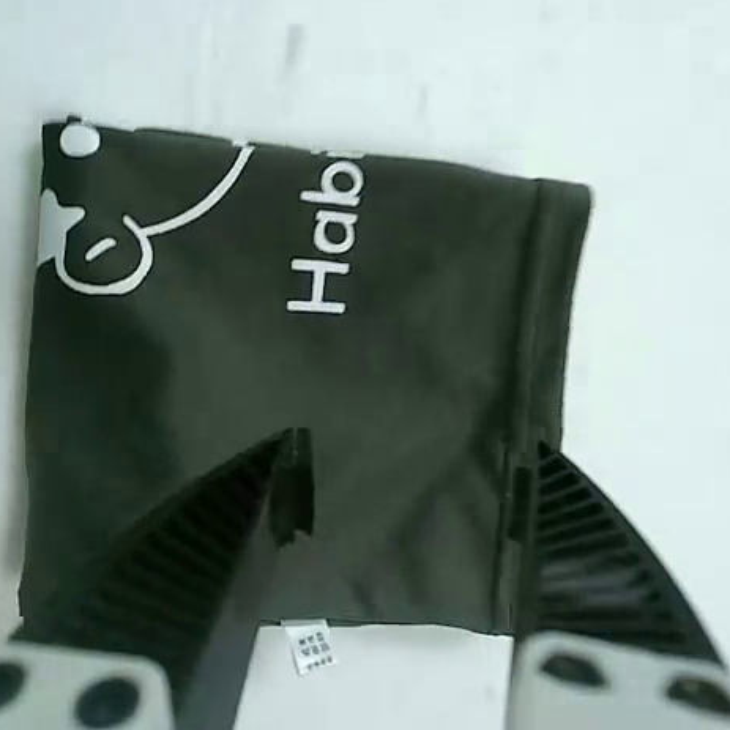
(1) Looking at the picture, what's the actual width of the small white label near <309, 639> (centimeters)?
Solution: Around 1.2 cm across.
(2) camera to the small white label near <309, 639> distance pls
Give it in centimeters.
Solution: 21.1 cm from the camera.
